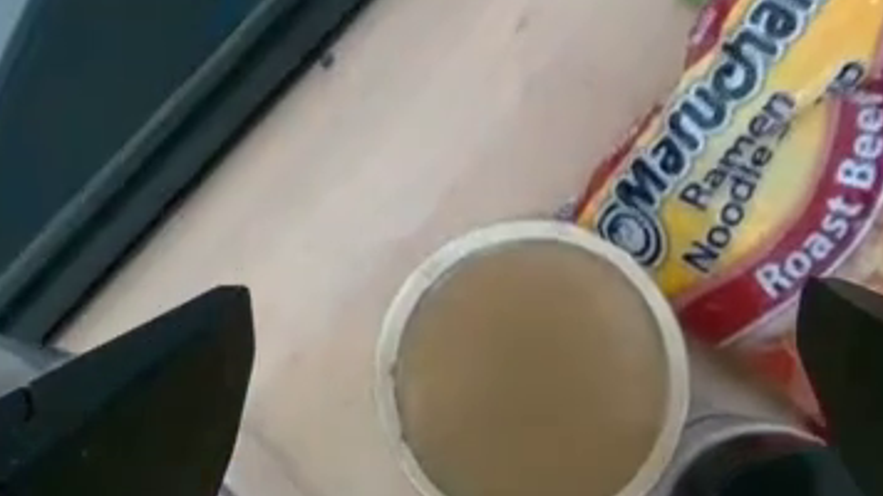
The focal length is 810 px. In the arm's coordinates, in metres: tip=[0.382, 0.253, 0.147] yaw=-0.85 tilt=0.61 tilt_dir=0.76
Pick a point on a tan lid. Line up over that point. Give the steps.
Tan lid: pixel (539, 380)
Spot straight below the gripper: (508, 328)
Error right in the image ≈ 0.005 m
Error up in the image ≈ -0.010 m
Image right, in the arm's axes = (cos(yaw), sin(yaw)) = (cos(-0.85), sin(-0.85)) = (0.660, -0.751)
Image up, in the arm's axes = (-sin(yaw), cos(yaw)) = (0.751, 0.660)
Move = error right * image right + error up * image up = 0.005 * (0.660, -0.751) + (-0.010) * (0.751, 0.660) = (-0.004, -0.010) m
Goal = tip + move = (0.382, 0.253) + (-0.004, -0.010) = (0.378, 0.243) m
Distance to move = sqrt((-0.004)^2 + (-0.010)^2) = 0.011 m
Lined up before moving (within 0.02 m)? 0.011 < 0.02, so yes
